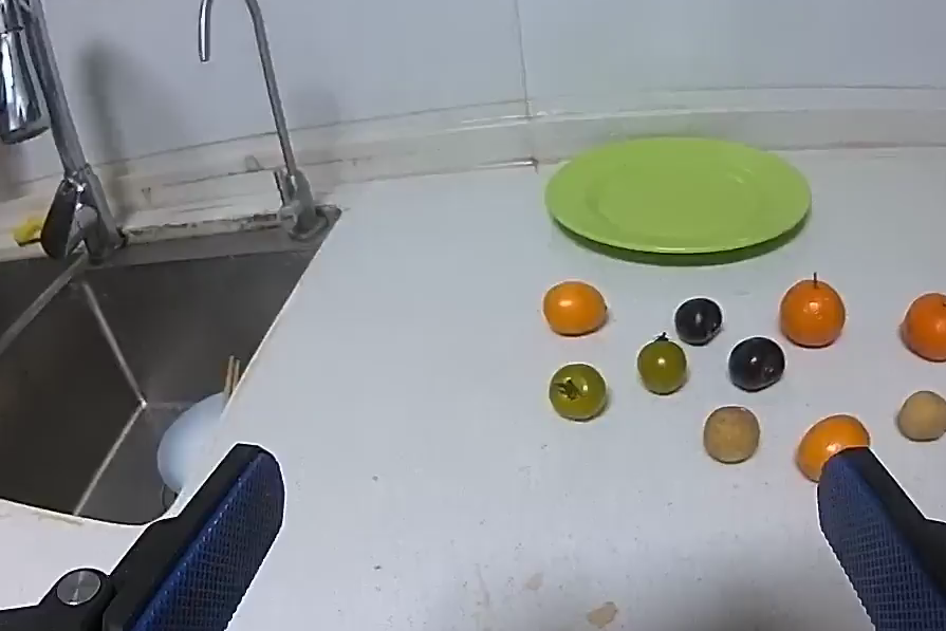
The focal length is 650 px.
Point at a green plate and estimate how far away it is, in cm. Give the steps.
Location: (678, 197)
Opposite edges: (543, 200), (811, 200)
Apparent size = 811 - 543 = 268 px
Real size ~ 21.8 cm
Depth = focal length * real size / apparent size = 650 * 21.8 / 268 = 52.9 cm
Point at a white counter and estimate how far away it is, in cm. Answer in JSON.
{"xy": [453, 554], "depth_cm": 26.6}
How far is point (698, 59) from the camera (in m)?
0.606
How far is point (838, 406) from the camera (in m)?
0.320
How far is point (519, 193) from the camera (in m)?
0.593
